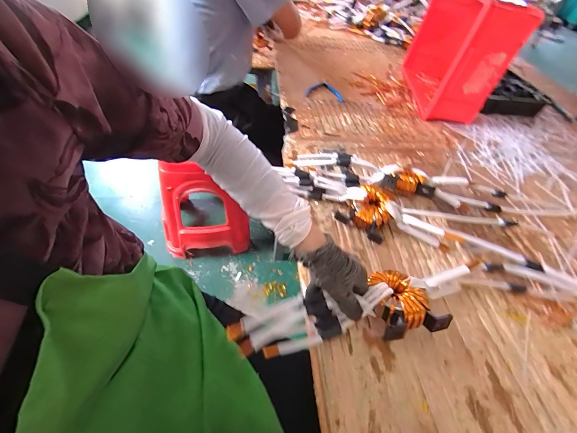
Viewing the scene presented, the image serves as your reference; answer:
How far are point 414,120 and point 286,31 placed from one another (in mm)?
447

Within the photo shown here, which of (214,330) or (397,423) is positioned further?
(214,330)

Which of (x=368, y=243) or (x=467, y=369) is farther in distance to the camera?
(x=368, y=243)

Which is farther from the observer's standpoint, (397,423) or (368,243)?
(368,243)

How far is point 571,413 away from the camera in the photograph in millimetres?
375

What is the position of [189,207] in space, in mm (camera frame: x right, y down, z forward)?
(-507, -44, 1440)

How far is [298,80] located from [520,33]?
1.855ft

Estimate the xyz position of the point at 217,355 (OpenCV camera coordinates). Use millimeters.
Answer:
(-106, 208, 422)

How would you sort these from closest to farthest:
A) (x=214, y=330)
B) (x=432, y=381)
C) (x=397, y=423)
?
(x=397, y=423) → (x=432, y=381) → (x=214, y=330)

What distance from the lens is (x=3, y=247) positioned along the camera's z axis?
0.566 feet

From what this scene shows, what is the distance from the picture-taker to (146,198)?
148.3 centimetres

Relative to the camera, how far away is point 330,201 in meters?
0.575

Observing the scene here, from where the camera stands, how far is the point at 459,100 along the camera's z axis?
31.86 inches

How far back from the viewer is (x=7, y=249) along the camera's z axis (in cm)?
17.4

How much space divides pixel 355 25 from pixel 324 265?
1386 mm

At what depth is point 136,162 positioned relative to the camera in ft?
4.632

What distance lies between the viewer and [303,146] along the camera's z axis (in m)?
0.695

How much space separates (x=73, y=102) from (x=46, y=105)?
0.015 m

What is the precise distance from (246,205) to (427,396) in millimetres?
350

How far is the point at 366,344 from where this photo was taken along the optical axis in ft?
1.332

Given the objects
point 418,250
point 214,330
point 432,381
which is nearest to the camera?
point 432,381

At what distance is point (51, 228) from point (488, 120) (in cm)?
109.4

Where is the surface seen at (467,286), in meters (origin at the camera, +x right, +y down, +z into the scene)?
(0.304, 0.119, 0.478)
